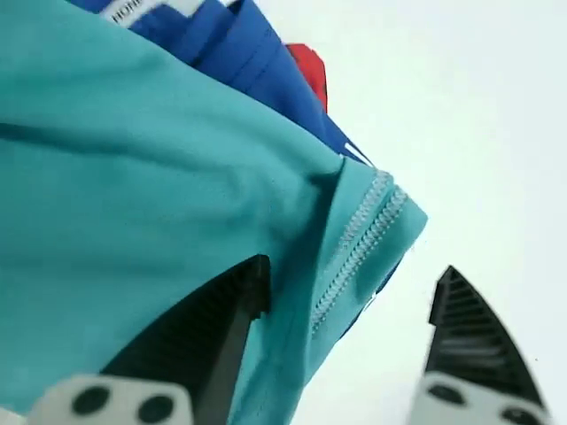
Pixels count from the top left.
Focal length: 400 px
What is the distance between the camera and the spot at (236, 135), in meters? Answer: Approx. 0.162 m
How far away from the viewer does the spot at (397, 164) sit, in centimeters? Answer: Approx. 25.4 cm
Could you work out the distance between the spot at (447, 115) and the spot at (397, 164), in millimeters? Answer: Approx. 47 mm
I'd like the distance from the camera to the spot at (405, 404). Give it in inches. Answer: Approx. 10.7 in
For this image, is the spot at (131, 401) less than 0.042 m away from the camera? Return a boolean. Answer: False
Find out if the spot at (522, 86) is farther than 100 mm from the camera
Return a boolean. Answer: True
